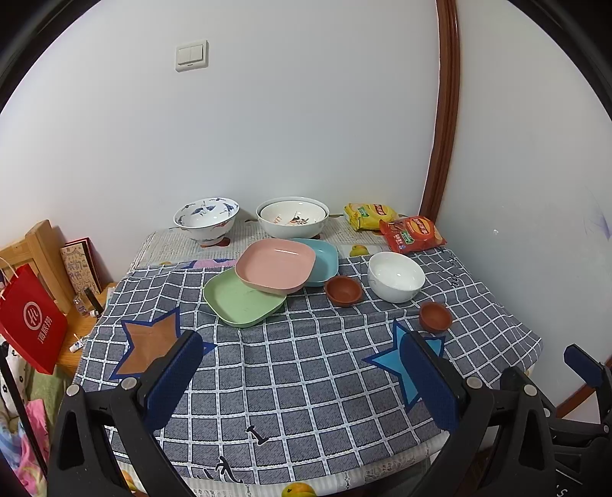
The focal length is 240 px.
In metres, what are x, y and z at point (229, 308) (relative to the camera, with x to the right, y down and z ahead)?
(-0.136, 0.080, 0.423)

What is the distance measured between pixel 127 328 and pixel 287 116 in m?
0.646

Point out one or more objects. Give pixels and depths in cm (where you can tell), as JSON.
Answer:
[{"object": "blue plate", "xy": [323, 260], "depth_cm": 54.4}, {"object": "green plate", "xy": [243, 300], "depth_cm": 44.1}, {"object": "red paper bag", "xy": [33, 319]}, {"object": "blue-patterned bowl", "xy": [207, 219], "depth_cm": 64.4}, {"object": "plain white bowl", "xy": [396, 275], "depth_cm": 48.5}, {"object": "pink plate", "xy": [275, 266], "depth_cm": 47.4}]

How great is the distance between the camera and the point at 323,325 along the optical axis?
38.3cm

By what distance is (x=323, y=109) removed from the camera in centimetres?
57.0

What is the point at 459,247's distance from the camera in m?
0.698

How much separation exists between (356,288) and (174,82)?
71.2 centimetres

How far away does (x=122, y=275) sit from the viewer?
0.715 meters

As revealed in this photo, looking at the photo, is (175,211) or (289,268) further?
(175,211)

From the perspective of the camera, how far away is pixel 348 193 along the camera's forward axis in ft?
2.441

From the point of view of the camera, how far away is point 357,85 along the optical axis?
21.02 inches

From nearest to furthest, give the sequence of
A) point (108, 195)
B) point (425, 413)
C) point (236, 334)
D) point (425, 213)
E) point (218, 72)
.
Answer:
1. point (425, 413)
2. point (236, 334)
3. point (218, 72)
4. point (108, 195)
5. point (425, 213)

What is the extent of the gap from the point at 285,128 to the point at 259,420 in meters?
0.679

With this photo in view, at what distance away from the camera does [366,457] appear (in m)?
0.220

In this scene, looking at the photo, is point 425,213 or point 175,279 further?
point 425,213

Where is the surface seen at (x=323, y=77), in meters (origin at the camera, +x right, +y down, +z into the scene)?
(0.061, -0.536, 0.508)

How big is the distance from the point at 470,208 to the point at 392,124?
38.0 centimetres

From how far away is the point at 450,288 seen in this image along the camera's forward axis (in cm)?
46.6
